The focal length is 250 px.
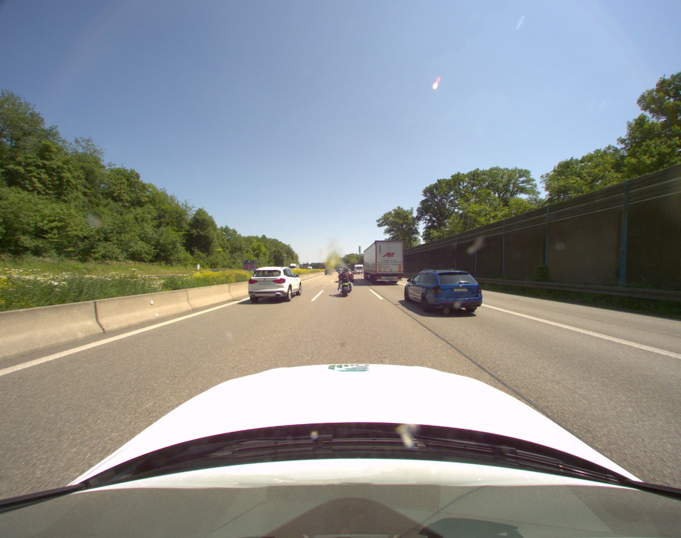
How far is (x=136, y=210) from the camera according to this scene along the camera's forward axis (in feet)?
150

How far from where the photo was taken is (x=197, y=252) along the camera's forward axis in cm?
6078

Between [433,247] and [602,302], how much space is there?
23.9 metres

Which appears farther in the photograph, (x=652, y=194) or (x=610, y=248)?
(x=610, y=248)

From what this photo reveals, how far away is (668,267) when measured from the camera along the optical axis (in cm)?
911

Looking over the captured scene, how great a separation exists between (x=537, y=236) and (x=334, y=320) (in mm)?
14713

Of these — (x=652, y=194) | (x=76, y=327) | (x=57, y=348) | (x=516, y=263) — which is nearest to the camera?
(x=57, y=348)

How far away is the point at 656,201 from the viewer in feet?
31.3

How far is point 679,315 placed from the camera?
777 cm

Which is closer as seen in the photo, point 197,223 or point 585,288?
point 585,288

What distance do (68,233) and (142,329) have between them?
3454cm

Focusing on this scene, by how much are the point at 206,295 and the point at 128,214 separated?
154 feet

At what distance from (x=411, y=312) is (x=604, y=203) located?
424 inches

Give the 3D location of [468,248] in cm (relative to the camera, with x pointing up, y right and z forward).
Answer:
(175, 1163, 2402)

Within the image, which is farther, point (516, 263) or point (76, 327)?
point (516, 263)

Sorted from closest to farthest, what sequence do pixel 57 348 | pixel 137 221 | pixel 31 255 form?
pixel 57 348 < pixel 31 255 < pixel 137 221

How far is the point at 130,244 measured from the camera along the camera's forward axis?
131 feet

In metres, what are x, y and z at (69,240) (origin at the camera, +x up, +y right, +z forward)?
(3.07, -32.23, 29.79)

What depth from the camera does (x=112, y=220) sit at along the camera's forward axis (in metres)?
36.3

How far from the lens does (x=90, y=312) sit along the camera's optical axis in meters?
6.09

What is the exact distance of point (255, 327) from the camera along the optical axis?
6.74 metres

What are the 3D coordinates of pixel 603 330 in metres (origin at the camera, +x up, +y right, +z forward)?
(-1.47, 6.07, 5.99)

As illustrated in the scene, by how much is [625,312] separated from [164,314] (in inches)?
589
